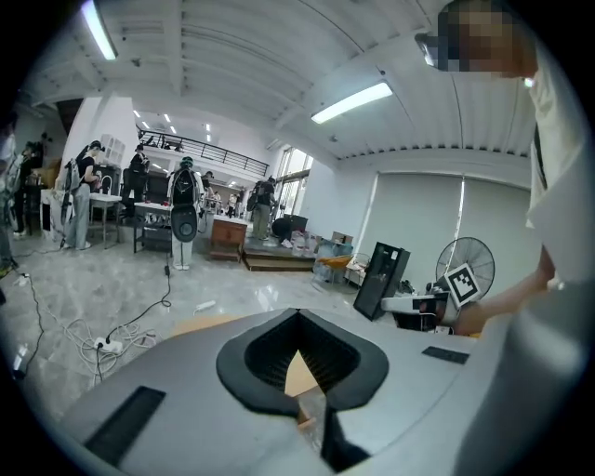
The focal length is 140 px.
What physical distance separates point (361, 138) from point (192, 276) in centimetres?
384.2

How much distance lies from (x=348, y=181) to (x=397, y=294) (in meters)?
2.849

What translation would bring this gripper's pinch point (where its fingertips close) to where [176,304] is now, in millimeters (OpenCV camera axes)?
(-1217, 640, 969)

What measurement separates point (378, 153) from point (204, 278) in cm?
412.6

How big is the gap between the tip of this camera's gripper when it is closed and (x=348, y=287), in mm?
3121

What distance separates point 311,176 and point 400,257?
13.013ft

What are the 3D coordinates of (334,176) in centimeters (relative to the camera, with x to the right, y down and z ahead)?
(111.9, -174.8, 382.5)

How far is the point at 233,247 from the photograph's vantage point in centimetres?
256.6

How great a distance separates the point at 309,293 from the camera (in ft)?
7.222

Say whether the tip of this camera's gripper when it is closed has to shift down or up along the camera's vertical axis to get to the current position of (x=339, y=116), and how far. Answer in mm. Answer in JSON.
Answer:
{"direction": "up", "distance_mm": 2161}

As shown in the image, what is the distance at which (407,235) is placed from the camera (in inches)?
90.16

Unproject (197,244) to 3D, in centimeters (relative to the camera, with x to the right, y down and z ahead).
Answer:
(-188.0, 17.0, 237.0)

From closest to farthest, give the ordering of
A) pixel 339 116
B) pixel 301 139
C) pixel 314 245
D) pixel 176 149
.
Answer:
pixel 339 116 → pixel 301 139 → pixel 314 245 → pixel 176 149

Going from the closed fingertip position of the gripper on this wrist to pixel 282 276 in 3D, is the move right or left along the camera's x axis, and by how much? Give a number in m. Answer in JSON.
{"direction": "left", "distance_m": 0.262}

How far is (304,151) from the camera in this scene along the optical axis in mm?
3131

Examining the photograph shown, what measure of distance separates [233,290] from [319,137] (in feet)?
11.403

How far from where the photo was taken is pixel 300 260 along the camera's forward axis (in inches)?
131.85

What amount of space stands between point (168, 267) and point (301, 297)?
1912 millimetres

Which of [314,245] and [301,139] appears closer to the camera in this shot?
[301,139]

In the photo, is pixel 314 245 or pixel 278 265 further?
pixel 314 245

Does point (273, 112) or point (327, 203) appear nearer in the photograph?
point (273, 112)

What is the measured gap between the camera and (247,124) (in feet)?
7.772

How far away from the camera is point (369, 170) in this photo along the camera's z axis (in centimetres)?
291.3

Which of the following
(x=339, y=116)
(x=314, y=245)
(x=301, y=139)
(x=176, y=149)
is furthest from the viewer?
(x=176, y=149)

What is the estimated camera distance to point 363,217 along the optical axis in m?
2.990

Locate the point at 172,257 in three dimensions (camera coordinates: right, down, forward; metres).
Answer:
(-2.057, 0.351, 1.887)

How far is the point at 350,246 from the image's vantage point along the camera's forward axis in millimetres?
2945
